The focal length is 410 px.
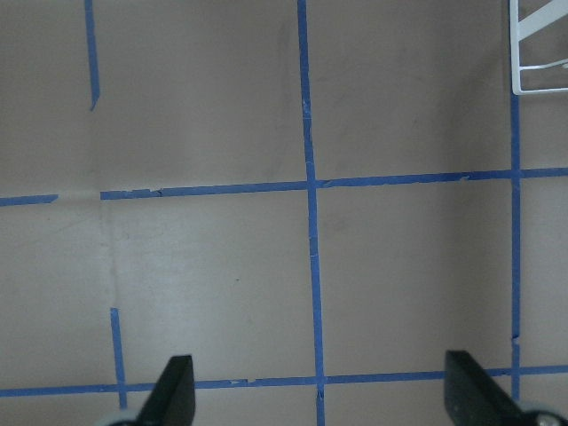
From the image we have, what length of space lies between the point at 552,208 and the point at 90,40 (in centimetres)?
57.3

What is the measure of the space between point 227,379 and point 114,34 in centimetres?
43.2

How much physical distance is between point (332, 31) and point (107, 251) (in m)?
0.370

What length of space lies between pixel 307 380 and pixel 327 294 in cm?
11.2

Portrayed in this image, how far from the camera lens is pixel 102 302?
0.500m

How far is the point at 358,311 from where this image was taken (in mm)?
497

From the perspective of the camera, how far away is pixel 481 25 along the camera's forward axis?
465 mm

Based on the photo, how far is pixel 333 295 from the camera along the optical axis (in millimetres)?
495

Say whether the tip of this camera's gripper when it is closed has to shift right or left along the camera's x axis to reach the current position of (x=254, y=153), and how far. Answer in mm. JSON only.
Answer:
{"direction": "left", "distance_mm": 52}

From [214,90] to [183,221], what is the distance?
0.158 m

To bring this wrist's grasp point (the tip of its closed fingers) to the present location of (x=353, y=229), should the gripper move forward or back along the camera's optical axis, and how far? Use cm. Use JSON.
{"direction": "forward", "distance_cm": 32.8}

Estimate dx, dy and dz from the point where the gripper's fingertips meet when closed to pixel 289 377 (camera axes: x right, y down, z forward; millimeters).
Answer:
(-10, 146, 346)

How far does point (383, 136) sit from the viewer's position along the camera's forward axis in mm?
477

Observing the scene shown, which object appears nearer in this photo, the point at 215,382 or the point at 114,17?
the point at 114,17

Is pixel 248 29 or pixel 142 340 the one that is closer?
pixel 248 29

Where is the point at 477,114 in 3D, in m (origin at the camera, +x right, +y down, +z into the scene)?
(0.217, -0.110, 0.474)

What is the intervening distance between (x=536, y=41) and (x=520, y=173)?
15.1 cm

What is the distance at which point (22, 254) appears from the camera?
495mm

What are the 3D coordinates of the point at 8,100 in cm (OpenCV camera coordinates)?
(-33.0, -12.9, 47.9)

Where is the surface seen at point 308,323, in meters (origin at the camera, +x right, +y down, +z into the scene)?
(0.023, 0.138, 0.499)

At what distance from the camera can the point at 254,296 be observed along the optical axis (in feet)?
1.630

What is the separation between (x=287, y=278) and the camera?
494 millimetres

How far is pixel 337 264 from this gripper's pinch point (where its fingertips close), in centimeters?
33.6

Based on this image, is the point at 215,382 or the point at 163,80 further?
the point at 215,382

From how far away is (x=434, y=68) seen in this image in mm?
470
